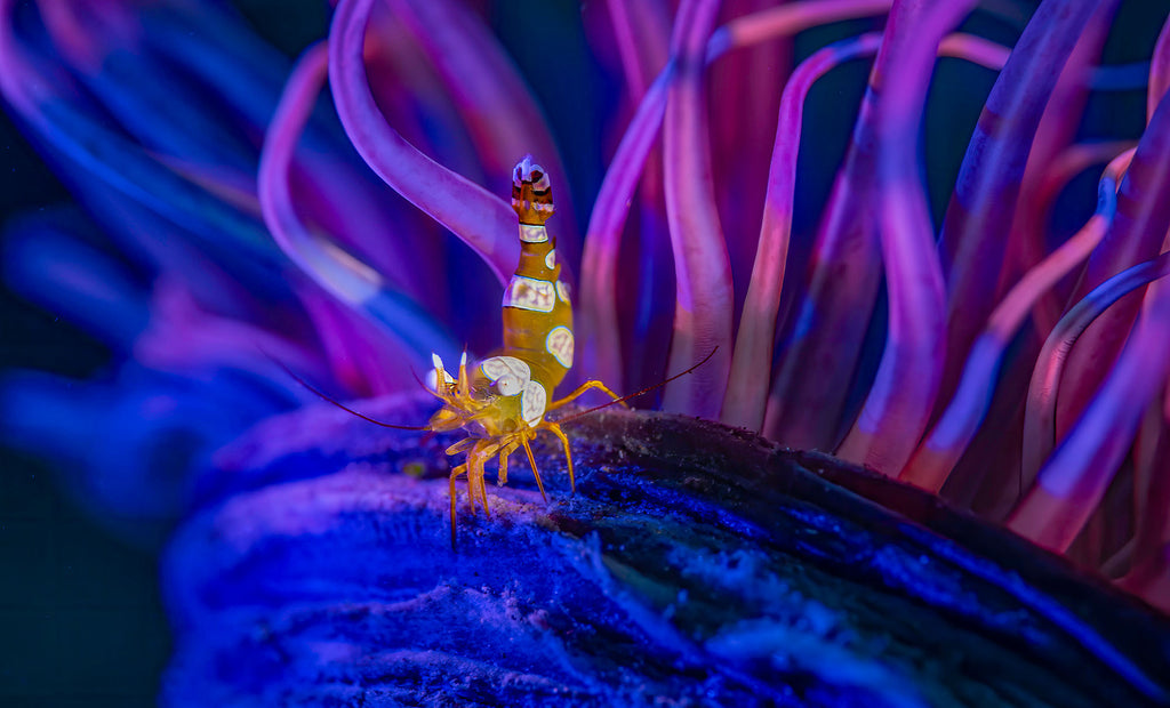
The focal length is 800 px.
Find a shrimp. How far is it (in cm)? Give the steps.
Position in the image: (519, 363)
Edge pixels: (451, 538), (546, 174)
Size in pixels = √((546 - 451)² + (538 - 174)²) = 376 px
Real size ≈ 1.8 cm
Depth = focal length × real size / size in pixels = 800 × 1.8 / 376 = 3.8 cm
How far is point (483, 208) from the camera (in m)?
0.043
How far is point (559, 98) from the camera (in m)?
0.045
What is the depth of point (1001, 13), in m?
0.043
